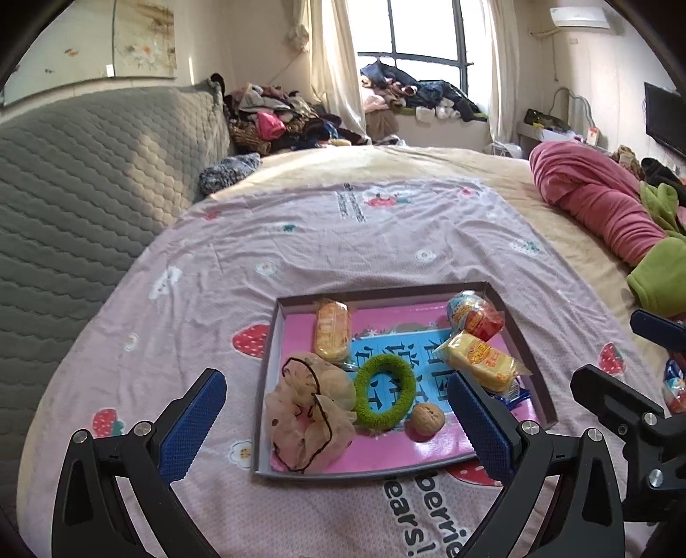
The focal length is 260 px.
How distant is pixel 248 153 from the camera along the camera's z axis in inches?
54.17

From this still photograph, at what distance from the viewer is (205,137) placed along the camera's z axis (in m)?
0.987

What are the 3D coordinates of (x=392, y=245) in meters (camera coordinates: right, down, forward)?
(0.095, -0.087, 0.465)

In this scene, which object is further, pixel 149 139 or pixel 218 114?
pixel 218 114

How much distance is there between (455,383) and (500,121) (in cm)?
299.6

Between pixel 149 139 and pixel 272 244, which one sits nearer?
pixel 272 244

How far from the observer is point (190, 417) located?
7.6 cm

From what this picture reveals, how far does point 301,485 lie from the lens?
199 mm

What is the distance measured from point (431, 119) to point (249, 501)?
291.4 cm

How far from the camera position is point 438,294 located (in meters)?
0.354

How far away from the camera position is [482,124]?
6.818ft

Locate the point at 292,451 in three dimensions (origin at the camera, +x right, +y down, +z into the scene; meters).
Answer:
(-0.041, 0.141, 0.204)

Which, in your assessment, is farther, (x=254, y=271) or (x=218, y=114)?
(x=218, y=114)

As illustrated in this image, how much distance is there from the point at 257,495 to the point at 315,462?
0.236 ft

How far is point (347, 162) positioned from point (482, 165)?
63.4 centimetres

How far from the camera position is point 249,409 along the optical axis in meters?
0.263

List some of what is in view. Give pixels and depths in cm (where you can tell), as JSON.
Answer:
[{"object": "pink printed floor", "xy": [509, 345], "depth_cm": 28.4}, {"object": "red-orange wrapped snack", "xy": [473, 316], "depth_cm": 27.6}, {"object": "yellow wrapped cake", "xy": [479, 358], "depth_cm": 23.0}, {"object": "walnut", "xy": [425, 421], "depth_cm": 21.5}, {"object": "beige sheer scrunchie", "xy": [307, 412], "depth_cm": 21.8}, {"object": "rolled pink blanket", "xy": [600, 201]}]

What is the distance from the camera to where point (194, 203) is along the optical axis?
91.3cm
